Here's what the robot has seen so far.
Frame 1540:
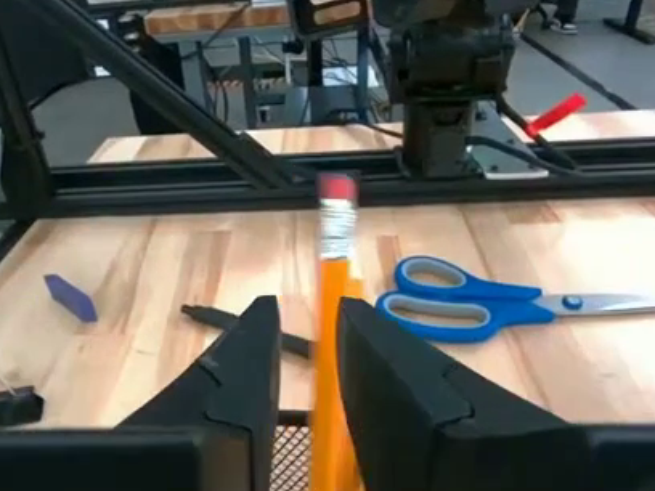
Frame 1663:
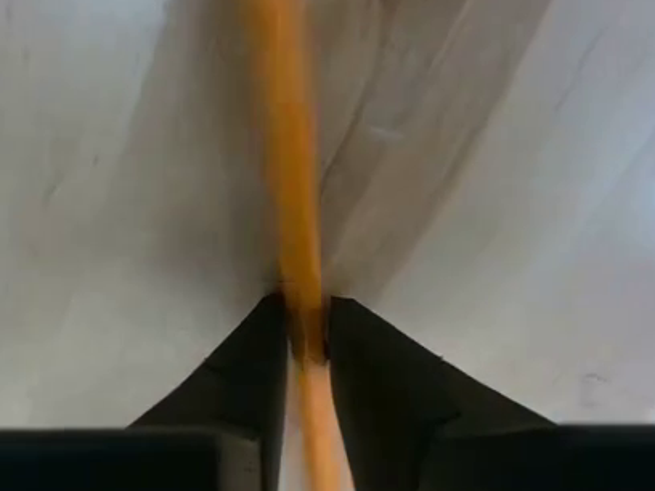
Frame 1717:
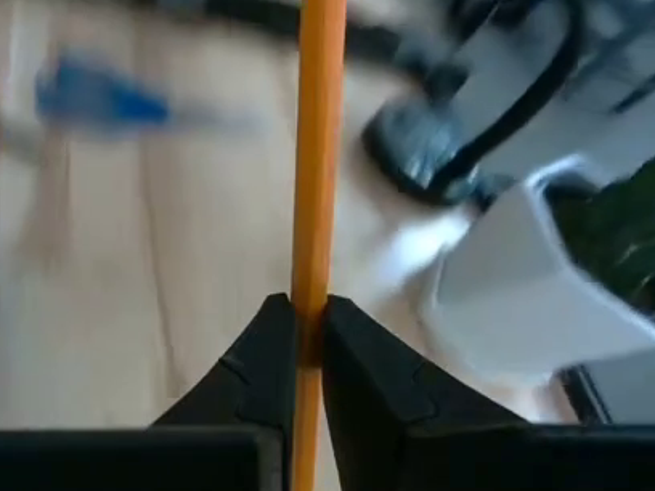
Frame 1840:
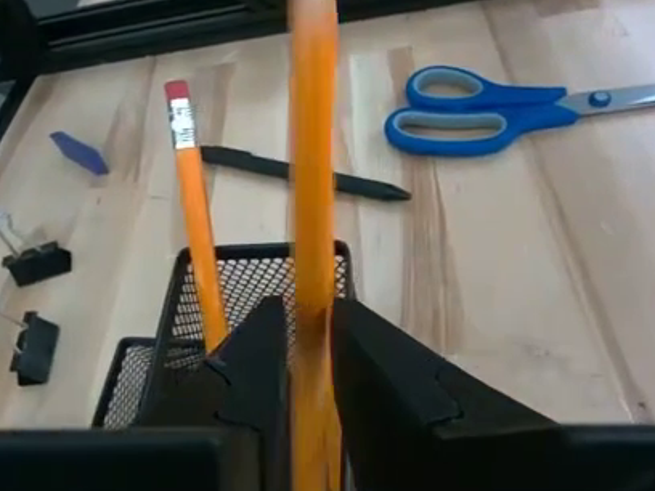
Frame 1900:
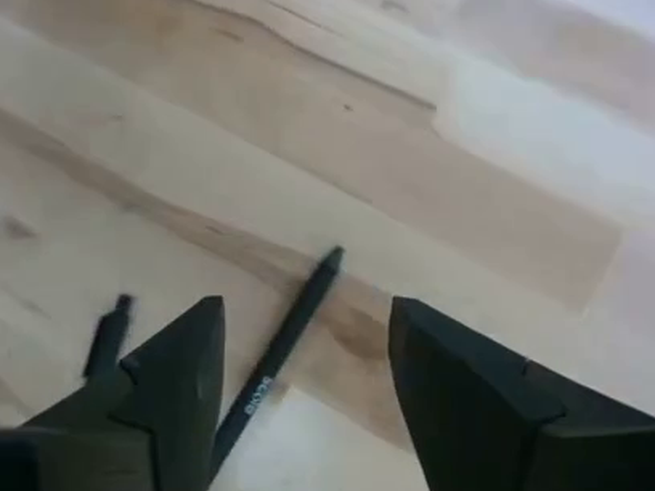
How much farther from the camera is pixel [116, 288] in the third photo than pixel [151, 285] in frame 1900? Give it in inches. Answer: 3.0 inches
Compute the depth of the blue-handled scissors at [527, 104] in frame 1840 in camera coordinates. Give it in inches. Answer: 12.1 inches
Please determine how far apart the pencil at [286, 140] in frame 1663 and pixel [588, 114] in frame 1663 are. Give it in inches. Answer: 2.2 inches
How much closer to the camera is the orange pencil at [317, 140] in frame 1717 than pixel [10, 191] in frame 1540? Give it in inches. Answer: 13.2 inches
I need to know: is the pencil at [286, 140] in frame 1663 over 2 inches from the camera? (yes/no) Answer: yes
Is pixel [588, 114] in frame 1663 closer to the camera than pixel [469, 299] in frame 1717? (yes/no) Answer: yes
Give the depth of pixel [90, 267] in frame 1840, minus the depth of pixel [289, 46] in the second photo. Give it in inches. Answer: 7.9 inches
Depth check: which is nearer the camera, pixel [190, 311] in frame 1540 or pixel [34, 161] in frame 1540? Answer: pixel [190, 311] in frame 1540
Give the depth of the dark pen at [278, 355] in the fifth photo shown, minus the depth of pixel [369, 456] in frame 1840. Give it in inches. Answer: 6.0 inches
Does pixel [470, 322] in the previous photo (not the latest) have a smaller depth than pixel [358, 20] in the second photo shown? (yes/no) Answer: no
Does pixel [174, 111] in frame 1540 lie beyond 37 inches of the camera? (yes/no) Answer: no
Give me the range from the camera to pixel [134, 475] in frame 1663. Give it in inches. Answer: 1.4 inches
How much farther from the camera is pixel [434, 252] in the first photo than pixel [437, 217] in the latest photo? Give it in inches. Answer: 5.7 inches
